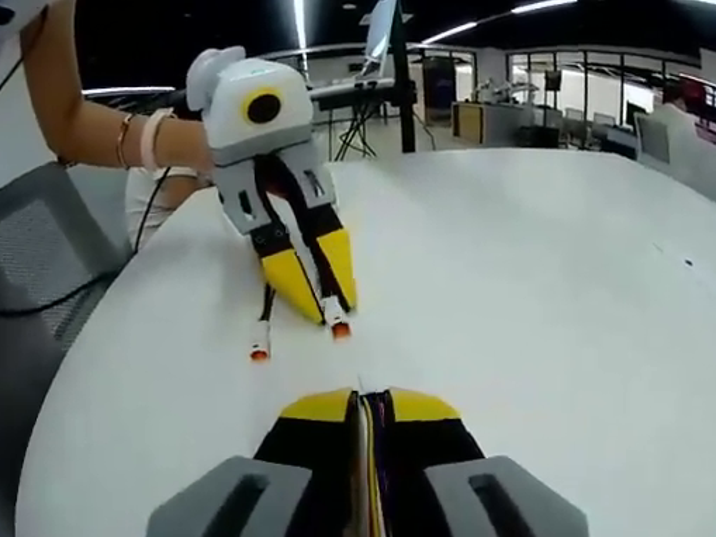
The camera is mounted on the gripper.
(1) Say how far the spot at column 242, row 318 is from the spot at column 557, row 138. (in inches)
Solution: 181.1
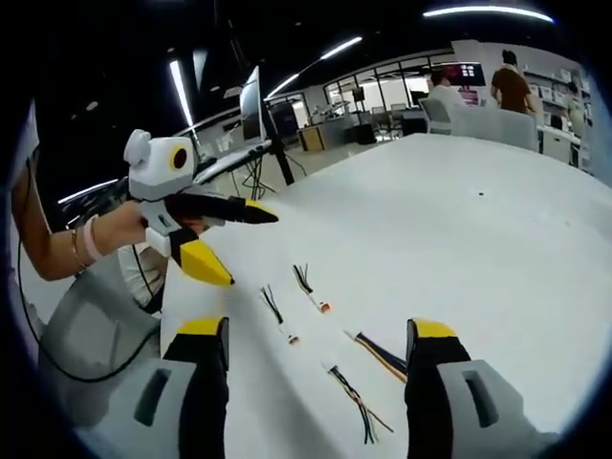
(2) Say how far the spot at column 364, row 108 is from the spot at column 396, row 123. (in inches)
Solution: 40.6
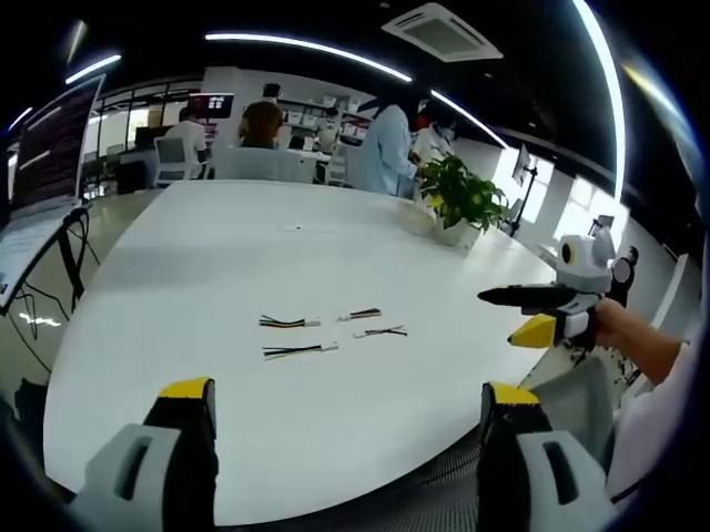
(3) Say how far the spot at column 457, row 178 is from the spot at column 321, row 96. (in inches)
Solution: 193.2
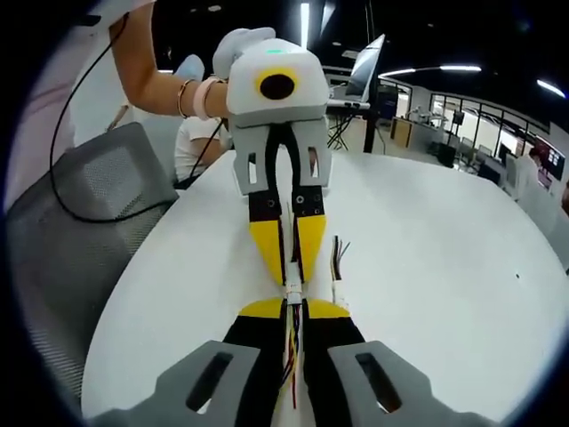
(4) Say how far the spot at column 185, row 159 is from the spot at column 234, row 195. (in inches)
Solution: 22.8
